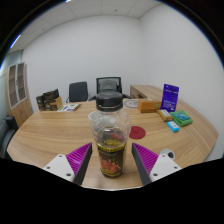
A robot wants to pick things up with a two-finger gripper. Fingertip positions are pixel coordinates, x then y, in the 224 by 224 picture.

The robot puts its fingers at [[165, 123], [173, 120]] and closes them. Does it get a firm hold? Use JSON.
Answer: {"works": false, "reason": "slips"}

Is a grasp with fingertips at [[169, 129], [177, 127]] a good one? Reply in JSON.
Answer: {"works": true}

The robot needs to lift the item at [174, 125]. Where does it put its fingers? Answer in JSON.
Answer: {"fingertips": [[170, 132], [180, 128]]}

